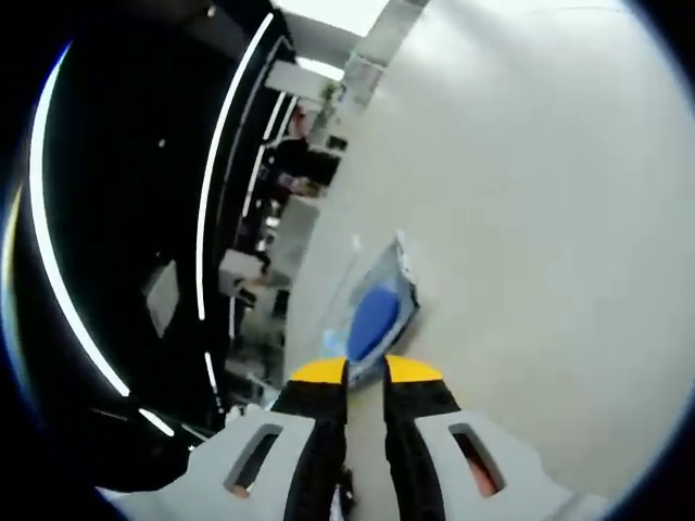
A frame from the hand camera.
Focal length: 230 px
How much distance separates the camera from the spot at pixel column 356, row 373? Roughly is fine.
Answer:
The camera is separated from the spot at pixel column 356, row 373 by 266 mm.
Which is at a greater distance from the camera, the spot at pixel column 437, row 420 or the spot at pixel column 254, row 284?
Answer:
Measured from the camera, the farther of the spot at pixel column 437, row 420 and the spot at pixel column 254, row 284 is the spot at pixel column 254, row 284.
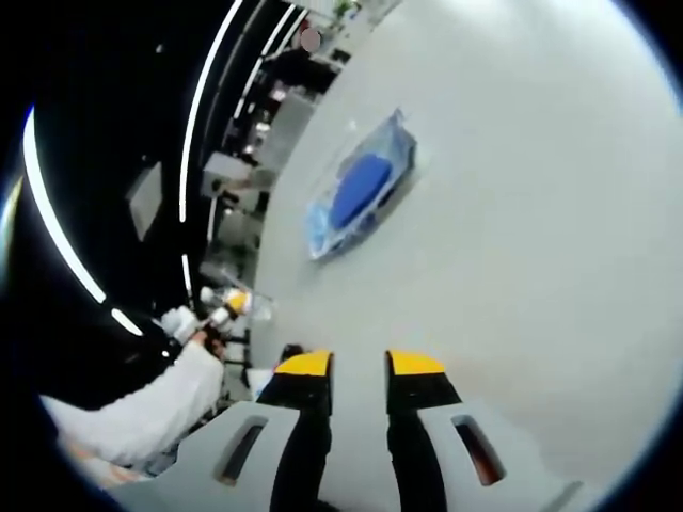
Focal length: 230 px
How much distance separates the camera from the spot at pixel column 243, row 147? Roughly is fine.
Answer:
The camera is separated from the spot at pixel column 243, row 147 by 3124 mm.
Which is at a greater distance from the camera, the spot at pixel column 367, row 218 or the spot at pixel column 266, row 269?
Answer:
Measured from the camera, the farther of the spot at pixel column 367, row 218 and the spot at pixel column 266, row 269 is the spot at pixel column 266, row 269.
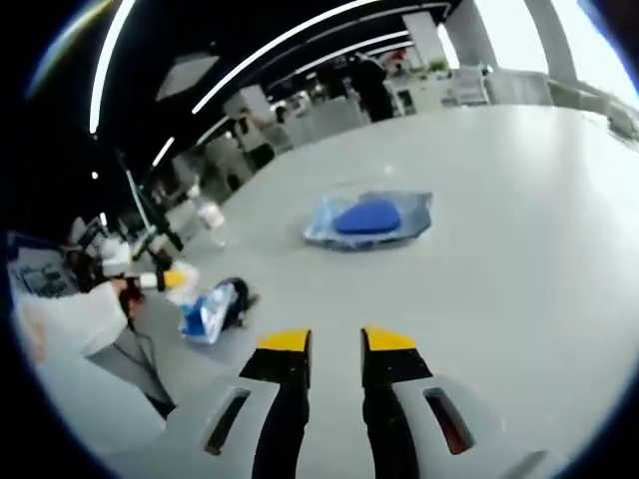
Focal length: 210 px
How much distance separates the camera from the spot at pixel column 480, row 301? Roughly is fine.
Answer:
The camera is separated from the spot at pixel column 480, row 301 by 168 mm.
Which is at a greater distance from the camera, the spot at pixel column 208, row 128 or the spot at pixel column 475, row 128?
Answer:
Measured from the camera, the farther of the spot at pixel column 208, row 128 and the spot at pixel column 475, row 128 is the spot at pixel column 208, row 128.
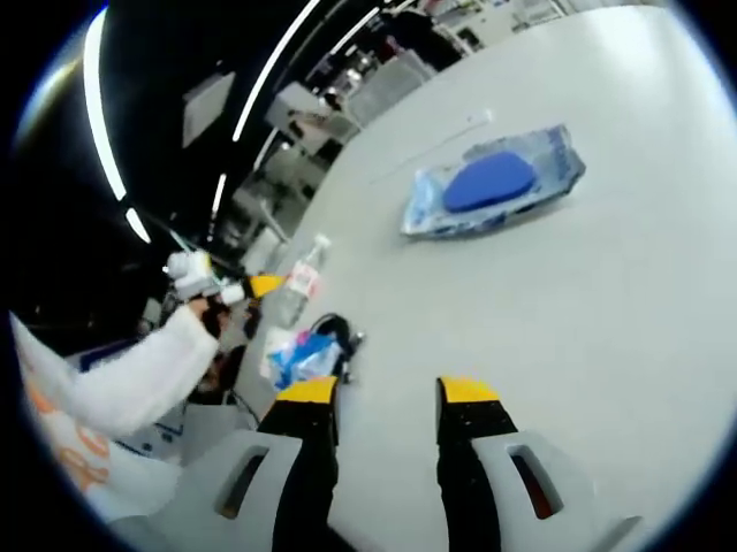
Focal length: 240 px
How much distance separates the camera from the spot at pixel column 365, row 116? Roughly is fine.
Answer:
The camera is separated from the spot at pixel column 365, row 116 by 1006 mm.
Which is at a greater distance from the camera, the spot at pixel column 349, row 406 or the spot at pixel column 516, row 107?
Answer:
Measured from the camera, the farther of the spot at pixel column 349, row 406 and the spot at pixel column 516, row 107 is the spot at pixel column 516, row 107.
